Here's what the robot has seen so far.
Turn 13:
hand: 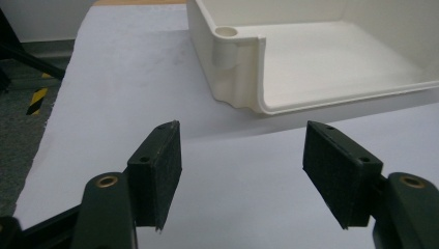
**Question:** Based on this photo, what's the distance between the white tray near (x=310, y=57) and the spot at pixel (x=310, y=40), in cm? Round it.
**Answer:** 5

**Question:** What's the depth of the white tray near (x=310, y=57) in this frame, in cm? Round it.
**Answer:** 29

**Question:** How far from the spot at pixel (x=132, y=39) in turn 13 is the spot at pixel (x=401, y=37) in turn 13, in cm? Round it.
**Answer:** 36

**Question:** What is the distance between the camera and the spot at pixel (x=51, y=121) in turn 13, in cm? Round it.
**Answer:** 19

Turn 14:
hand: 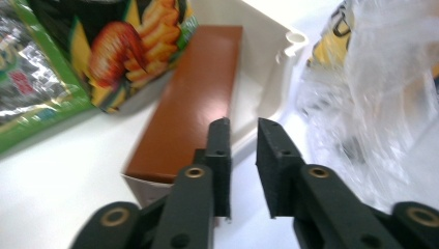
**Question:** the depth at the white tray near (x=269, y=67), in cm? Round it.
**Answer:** 23

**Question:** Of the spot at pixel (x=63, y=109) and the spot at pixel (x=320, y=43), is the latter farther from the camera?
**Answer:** Yes.

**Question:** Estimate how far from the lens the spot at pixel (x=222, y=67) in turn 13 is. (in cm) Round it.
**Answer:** 17

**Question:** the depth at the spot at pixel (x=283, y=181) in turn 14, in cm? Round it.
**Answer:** 8

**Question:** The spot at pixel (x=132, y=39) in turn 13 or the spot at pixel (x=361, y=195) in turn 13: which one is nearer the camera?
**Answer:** spot at pixel (x=361, y=195) in turn 13

